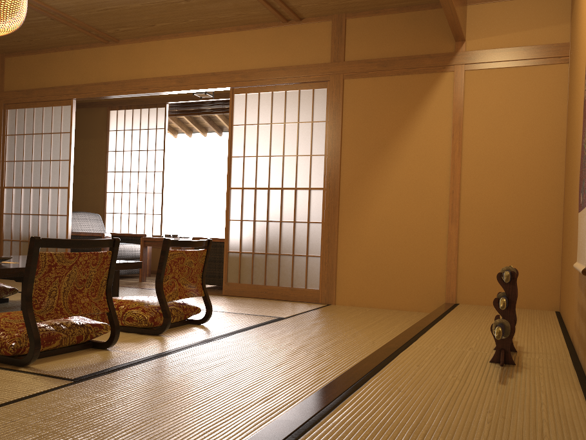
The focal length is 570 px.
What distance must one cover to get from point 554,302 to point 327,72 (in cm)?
261

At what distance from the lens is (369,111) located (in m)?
4.84

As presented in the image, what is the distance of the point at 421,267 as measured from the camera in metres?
4.62

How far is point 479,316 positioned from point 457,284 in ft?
2.48

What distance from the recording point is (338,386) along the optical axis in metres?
1.88

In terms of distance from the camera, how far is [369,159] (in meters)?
4.83

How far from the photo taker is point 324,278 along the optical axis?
4928mm

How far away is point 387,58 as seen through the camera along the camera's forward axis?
15.7 ft

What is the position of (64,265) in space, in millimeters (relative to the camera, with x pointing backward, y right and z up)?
(-2495, -995, -199)

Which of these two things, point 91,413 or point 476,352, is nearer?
point 91,413

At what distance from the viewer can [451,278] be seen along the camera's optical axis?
4.52m

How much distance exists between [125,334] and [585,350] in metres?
2.30

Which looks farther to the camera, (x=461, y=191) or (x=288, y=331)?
(x=461, y=191)

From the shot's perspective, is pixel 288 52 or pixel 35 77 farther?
pixel 35 77

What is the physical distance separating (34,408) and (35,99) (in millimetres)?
5247

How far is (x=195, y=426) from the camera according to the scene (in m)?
1.72

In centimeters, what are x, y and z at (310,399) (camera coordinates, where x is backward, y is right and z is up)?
(-173, 5, -55)

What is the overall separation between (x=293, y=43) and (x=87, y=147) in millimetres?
4246

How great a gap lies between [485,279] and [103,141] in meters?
5.74

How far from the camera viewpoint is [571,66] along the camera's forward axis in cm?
398

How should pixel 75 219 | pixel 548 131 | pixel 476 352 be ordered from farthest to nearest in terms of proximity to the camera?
pixel 75 219 → pixel 548 131 → pixel 476 352

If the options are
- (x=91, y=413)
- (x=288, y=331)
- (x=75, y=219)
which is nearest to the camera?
(x=91, y=413)

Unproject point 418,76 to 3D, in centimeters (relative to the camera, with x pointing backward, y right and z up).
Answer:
(-469, 103, 117)
